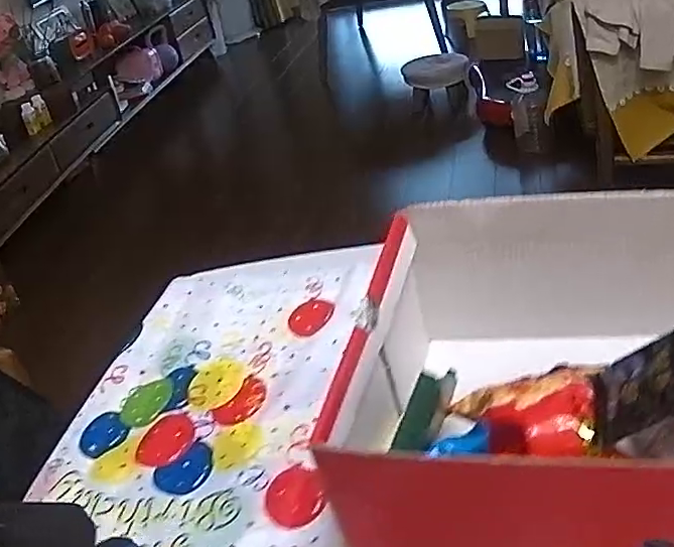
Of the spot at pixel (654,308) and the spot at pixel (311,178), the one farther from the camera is the spot at pixel (311,178).
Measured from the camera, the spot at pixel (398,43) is three hundred eighty-three centimetres away.
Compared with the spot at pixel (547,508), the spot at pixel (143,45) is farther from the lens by three hundred forty centimetres.
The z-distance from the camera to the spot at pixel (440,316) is fifty-two centimetres.
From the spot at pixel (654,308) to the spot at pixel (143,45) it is three hundred sixty-six centimetres.
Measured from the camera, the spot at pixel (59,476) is fifty centimetres away.
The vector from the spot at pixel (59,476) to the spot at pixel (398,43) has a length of three hundred sixty-three centimetres.
